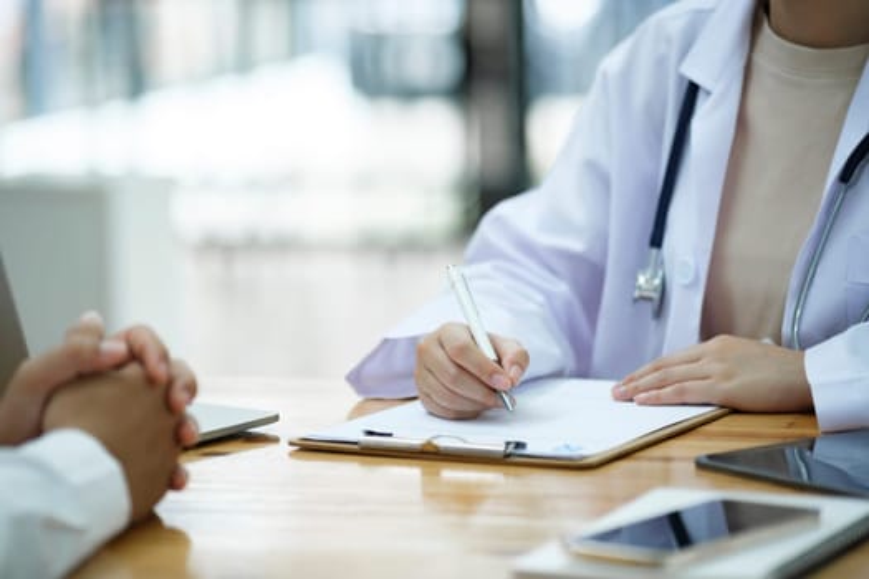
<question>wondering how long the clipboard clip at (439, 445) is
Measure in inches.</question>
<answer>4.4</answer>
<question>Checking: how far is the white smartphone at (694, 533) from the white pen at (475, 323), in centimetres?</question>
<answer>47.0</answer>
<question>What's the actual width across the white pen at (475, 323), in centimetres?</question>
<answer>1.0</answer>
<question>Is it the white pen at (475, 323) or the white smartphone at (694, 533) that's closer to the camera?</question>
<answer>white smartphone</answer>
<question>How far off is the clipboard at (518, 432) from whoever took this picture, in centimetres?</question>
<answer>158.1</answer>
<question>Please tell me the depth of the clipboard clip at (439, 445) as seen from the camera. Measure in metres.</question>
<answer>1.539</answer>
